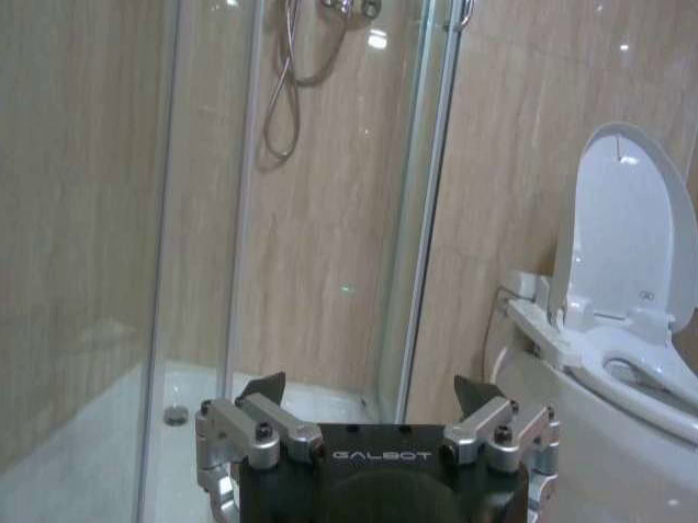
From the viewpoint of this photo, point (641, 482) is 774 mm away.
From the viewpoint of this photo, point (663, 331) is 1054 mm away.
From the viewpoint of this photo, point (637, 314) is 1069 mm away.
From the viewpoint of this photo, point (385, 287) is 1301 mm away.
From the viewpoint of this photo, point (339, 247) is 1285 mm away.
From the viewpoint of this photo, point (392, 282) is 1304 mm away.
